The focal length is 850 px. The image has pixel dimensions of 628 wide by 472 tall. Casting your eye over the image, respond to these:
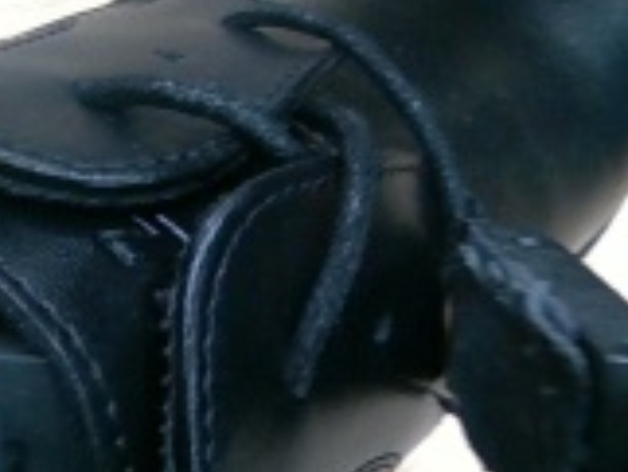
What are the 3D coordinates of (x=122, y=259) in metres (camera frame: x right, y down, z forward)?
(-0.017, 0.002, 0.073)

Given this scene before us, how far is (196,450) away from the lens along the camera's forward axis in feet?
0.233

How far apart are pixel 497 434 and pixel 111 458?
0.039 m

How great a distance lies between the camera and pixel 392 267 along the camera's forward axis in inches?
3.61

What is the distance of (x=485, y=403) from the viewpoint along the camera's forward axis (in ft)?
0.290

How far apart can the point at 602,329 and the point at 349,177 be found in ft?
0.091

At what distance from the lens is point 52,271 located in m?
0.070

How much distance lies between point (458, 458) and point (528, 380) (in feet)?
0.368

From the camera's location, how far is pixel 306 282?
0.270 ft

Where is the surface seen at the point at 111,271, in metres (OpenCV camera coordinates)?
(-0.018, 0.003, 0.072)

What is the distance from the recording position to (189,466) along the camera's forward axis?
71mm

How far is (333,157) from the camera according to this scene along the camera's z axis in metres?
0.086

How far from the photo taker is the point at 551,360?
0.076 metres

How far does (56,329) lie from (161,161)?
0.059 ft
